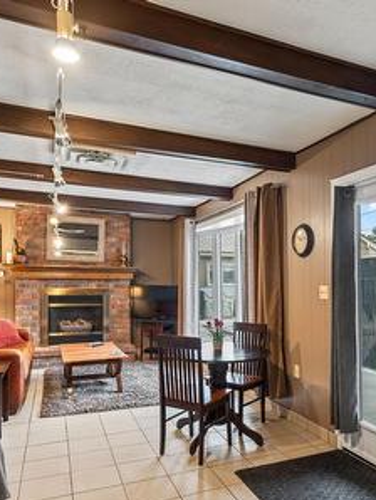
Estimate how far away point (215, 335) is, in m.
3.680
